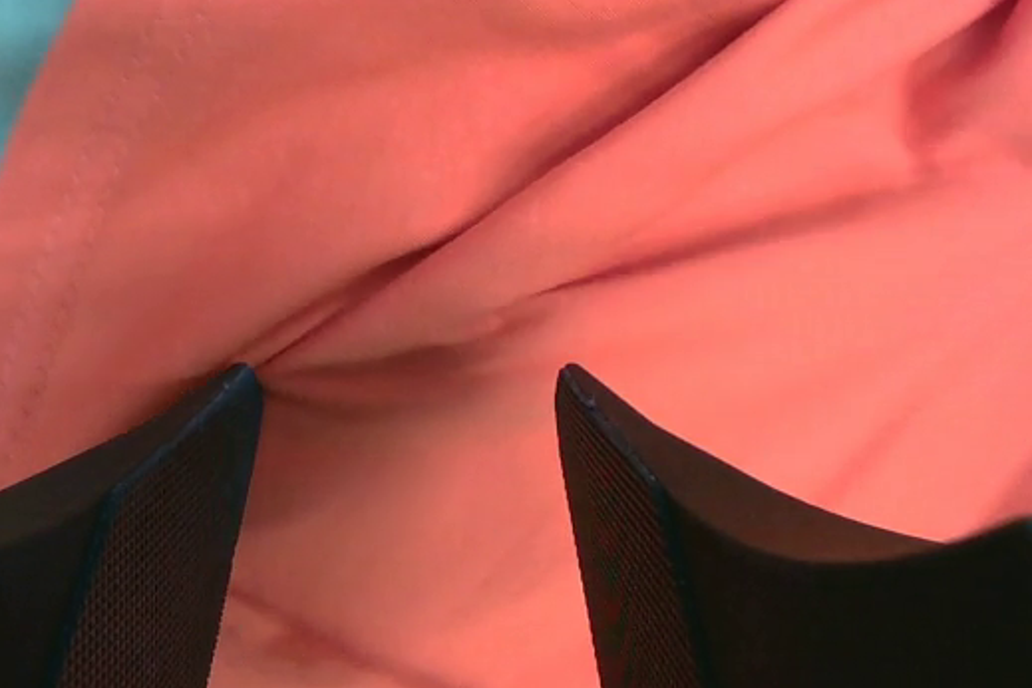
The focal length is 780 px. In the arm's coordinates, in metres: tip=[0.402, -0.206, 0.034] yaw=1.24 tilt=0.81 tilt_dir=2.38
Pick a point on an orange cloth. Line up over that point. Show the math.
Orange cloth: at (436, 100)
Going straight down, the gripper lands at: (373, 362)
Gap right in the image ≈ 0.014 m
Gap up in the image ≈ 0.055 m
Image right, in the arm's axes = (cos(yaw), sin(yaw)) = (cos(1.24), sin(1.24)) = (0.325, 0.946)
Image up, in the arm's axes = (-sin(yaw), cos(yaw)) = (-0.946, 0.325)
Move = gap right * image right + gap up * image up = 0.014 * (0.325, 0.946) + 0.055 * (-0.946, 0.325) = (-0.047, 0.031) m
Goal = tip + move = (0.402, -0.206) + (-0.047, 0.031) = (0.355, -0.175) m
Length of the move = sqrt((-0.047)^2 + 0.031^2) = 0.056 m
Lined up to begin with (within 0.02 m)? 0.056 >= 0.02, so no
